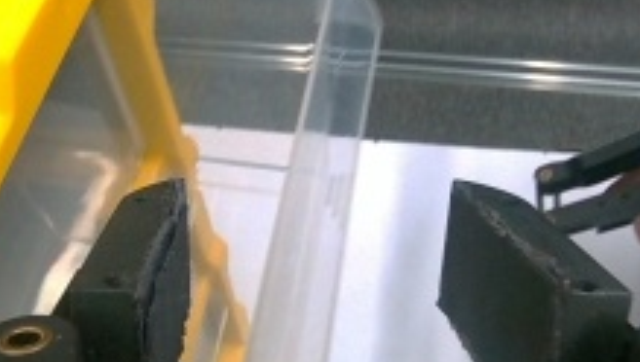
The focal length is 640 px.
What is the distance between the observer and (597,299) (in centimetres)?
7.4

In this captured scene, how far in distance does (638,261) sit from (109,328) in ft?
1.413

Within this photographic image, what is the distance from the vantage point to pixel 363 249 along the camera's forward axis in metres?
0.445

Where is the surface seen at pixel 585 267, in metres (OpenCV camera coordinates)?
(0.032, 0.010, 0.080)

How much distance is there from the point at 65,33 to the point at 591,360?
4.80 inches

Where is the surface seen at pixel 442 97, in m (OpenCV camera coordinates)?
(0.252, -0.173, 1.355)

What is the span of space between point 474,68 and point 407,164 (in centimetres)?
97.6

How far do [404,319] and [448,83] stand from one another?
1.030 m

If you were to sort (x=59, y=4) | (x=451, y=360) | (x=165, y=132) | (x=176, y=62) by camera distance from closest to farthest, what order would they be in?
(x=59, y=4) → (x=176, y=62) → (x=165, y=132) → (x=451, y=360)

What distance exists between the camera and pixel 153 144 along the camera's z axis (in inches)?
8.41

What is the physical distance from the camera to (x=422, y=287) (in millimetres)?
428

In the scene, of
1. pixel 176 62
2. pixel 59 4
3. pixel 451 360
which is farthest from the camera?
pixel 451 360

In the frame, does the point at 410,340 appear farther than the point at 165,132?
Yes

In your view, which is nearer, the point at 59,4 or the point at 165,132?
the point at 59,4

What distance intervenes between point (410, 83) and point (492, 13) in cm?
28.0

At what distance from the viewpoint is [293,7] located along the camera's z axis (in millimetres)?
161

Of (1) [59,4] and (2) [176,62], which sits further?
(2) [176,62]

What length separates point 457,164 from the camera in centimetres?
48.1

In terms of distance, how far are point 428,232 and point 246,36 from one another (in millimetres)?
304

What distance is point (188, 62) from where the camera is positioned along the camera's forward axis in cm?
18.5

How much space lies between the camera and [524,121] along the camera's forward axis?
1.311m

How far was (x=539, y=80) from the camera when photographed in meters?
1.371

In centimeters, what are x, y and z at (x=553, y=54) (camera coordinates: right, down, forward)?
(49.7, -27.2, 141.2)
